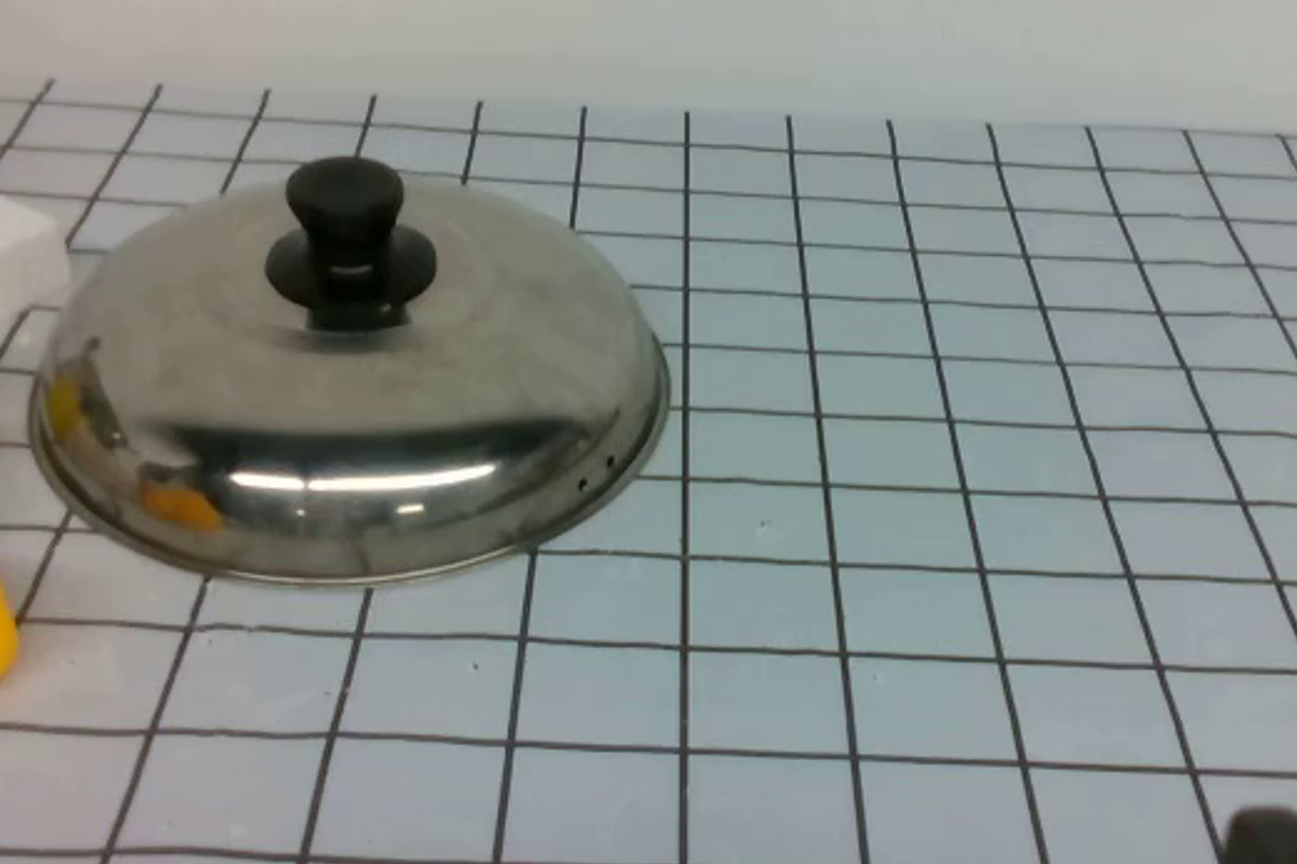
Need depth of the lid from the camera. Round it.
49 centimeters.
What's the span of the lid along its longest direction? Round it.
22 centimeters.
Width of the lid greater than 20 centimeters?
No.
